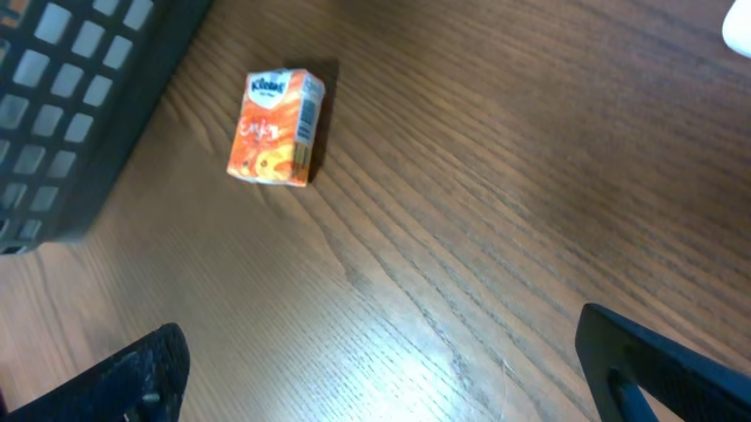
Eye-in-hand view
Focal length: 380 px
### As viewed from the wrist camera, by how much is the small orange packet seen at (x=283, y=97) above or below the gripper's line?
up by 34 mm

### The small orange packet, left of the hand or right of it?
left

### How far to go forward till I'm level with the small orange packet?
around 185 mm

